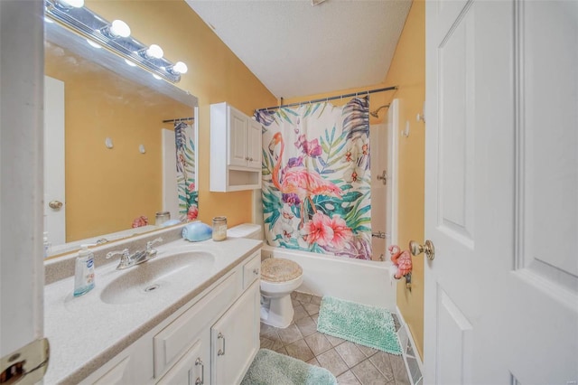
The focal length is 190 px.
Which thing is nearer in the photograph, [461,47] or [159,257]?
[461,47]

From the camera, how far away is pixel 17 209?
0.22 metres

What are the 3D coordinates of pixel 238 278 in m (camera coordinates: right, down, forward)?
(-0.27, 0.46, 1.01)

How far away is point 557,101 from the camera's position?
0.30 metres

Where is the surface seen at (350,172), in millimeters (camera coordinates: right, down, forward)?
(578, -190, 1756)

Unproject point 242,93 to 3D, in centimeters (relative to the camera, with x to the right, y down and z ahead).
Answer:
(-46, -97, 184)

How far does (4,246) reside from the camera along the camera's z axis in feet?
0.69

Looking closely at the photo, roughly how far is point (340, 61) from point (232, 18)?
98 cm

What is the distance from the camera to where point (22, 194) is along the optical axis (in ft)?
0.73

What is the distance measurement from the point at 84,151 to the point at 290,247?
1.67 meters

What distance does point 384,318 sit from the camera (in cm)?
154

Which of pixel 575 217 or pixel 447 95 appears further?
pixel 447 95

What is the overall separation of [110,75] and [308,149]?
145cm

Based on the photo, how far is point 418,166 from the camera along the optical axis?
111cm

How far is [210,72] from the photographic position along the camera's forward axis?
147 centimetres

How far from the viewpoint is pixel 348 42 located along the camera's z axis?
152cm

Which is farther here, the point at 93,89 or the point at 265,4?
the point at 265,4

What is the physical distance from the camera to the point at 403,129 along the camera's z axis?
4.64ft

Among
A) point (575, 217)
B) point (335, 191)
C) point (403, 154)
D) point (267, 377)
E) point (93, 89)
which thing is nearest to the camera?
point (575, 217)

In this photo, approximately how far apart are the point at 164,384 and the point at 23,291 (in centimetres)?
64

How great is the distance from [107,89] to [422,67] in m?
1.65

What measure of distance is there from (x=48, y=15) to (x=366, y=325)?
2408 millimetres

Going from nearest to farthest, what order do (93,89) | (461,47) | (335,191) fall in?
(461,47) < (93,89) < (335,191)
